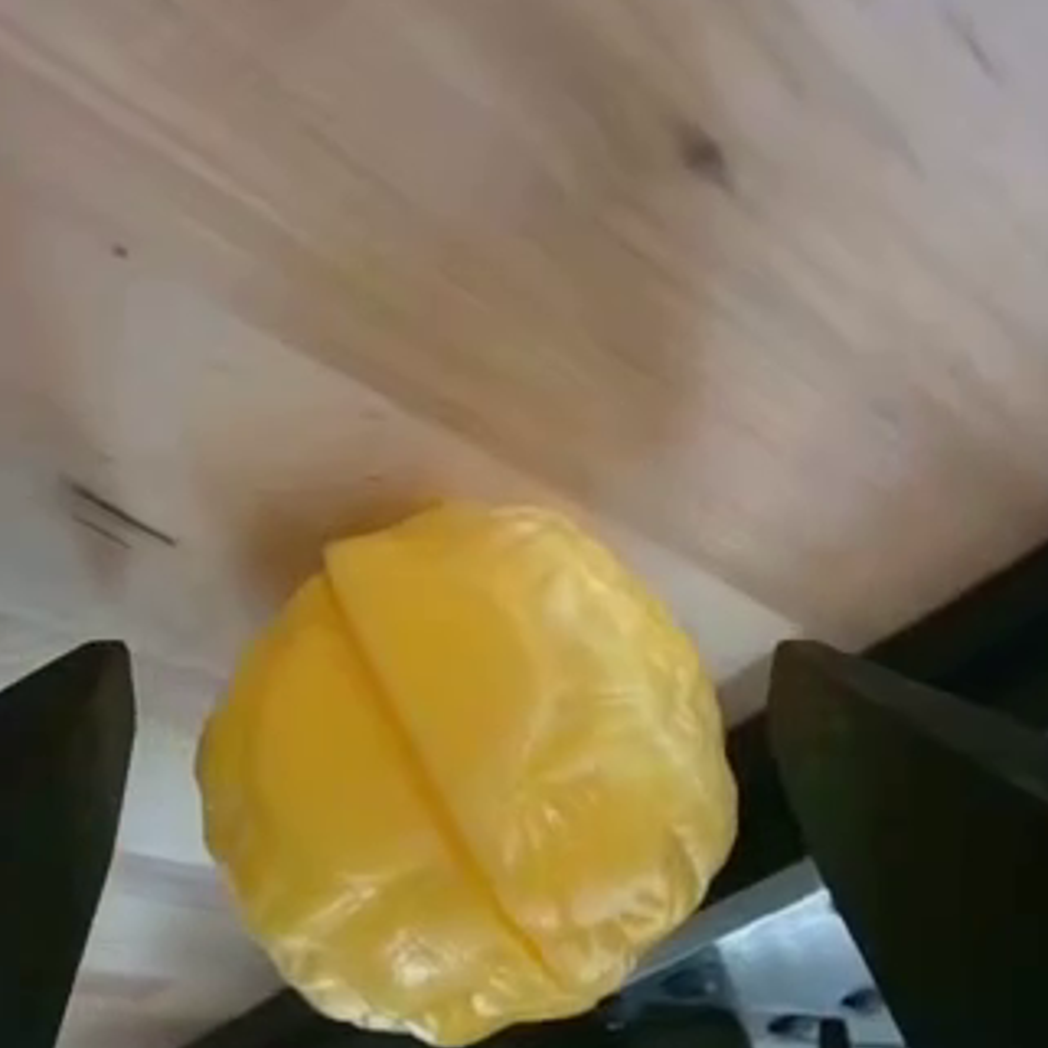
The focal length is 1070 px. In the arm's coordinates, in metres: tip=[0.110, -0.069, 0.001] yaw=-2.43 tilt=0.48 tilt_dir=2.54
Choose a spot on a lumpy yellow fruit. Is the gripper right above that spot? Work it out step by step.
Lumpy yellow fruit: pixel (468, 781)
Going straight down, the gripper lands at: (456, 579)
Offset right in the picture ≈ -0.006 m
Offset up in the picture ≈ 0.020 m, after correcting for the viewing angle (in raw pixels, the point is below the landing spot)
Picture right, in the arm's axes = (cos(yaw), sin(yaw)) = (cos(-2.43), sin(-2.43)) = (-0.757, -0.653)
Picture up, in the arm's axes = (-sin(yaw), cos(yaw)) = (0.653, -0.757)
Move = offset right × picture right + offset up × picture up = -0.006 × (-0.757, -0.653) + 0.020 × (0.653, -0.757) = (0.018, -0.011) m
Target = tip + move = (0.110, -0.069) + (0.018, -0.011) = (0.128, -0.080) m
Distance to move = √(0.018² + (-0.011)²) = 0.021 m
Lined up (within 0.02 m)? 0.021 ≥ 0.02, so no
